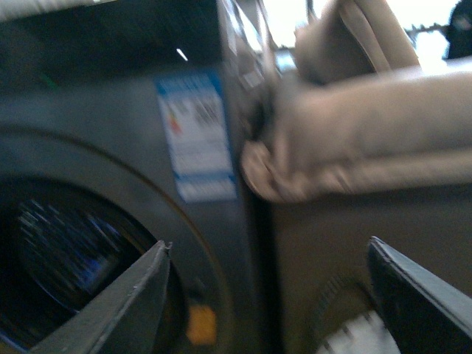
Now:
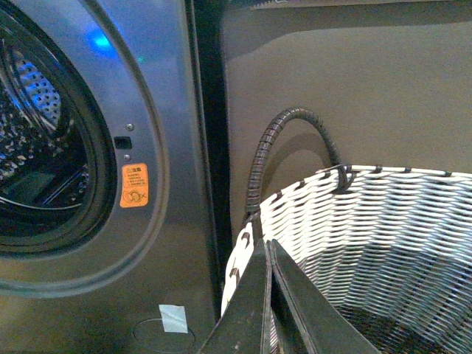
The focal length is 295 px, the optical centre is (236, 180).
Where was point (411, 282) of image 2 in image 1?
out of view
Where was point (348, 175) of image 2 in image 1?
hidden
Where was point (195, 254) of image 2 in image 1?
out of view
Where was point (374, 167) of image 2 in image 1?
hidden
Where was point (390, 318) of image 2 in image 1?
out of view
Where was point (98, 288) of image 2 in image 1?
out of view
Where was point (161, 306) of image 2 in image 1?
out of view
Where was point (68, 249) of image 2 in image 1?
out of view
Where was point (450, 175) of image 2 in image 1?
out of view
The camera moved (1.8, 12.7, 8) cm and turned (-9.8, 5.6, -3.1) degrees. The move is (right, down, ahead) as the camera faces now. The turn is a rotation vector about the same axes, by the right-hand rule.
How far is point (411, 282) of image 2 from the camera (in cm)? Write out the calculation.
Match in image 1: out of view, so can't triangulate
Depth ≈ 40.6 cm
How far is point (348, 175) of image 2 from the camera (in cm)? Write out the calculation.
Match in image 1: hidden, so can't triangulate
Depth ≈ 33.0 cm
